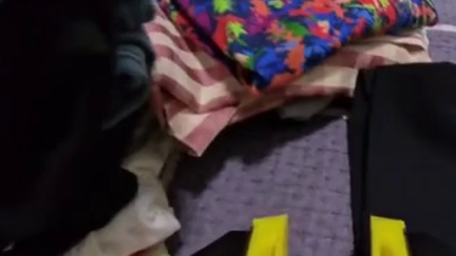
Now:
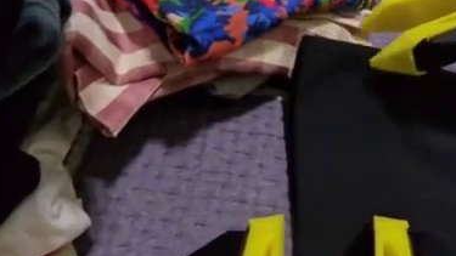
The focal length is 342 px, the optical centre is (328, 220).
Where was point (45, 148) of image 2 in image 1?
[142, 166]
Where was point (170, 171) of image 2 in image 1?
[248, 184]
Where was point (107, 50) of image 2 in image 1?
[189, 85]
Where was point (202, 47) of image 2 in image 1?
[265, 80]
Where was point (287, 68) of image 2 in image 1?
[348, 89]
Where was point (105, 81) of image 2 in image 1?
[189, 111]
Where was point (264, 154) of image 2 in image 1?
[330, 168]
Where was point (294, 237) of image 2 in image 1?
[359, 241]
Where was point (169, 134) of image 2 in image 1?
[246, 153]
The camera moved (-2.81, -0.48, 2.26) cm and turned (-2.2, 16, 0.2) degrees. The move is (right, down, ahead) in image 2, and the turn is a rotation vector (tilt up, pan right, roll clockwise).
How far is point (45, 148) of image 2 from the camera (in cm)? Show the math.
In image 1: (142, 166)
Lens distortion: too large to triangulate
Depth: about 16.2 cm
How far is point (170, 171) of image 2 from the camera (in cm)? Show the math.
In image 1: (248, 184)
Lens distortion: too large to triangulate
Depth: about 22.1 cm
